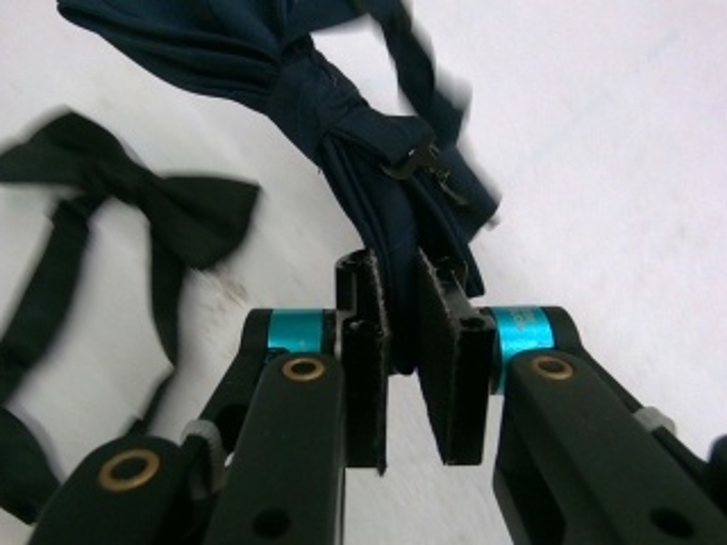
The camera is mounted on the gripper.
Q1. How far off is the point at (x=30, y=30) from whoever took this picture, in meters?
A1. The point at (x=30, y=30) sits about 0.234 meters away.

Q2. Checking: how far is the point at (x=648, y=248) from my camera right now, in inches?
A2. I'd estimate 7.8 inches.

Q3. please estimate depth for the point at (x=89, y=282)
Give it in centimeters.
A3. Somewhere near 18.6 centimeters.

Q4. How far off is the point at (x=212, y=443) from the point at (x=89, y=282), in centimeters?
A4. Straight line: 15.2 centimeters.

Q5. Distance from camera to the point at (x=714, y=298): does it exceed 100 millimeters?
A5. Yes

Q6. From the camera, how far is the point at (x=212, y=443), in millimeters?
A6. About 62 millimeters from the camera.

